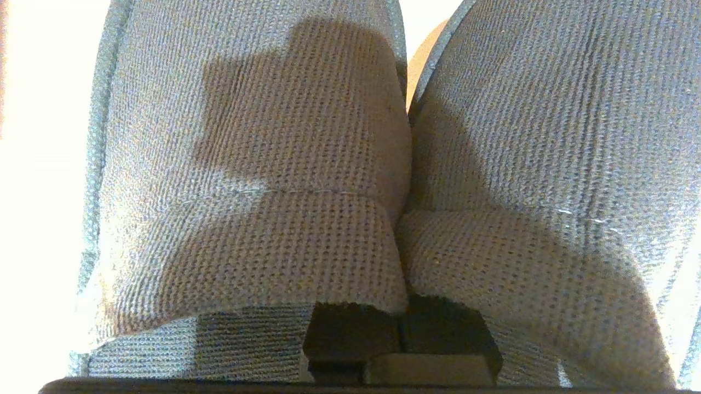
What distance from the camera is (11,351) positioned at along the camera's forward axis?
29.2cm

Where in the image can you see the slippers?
(263, 180)
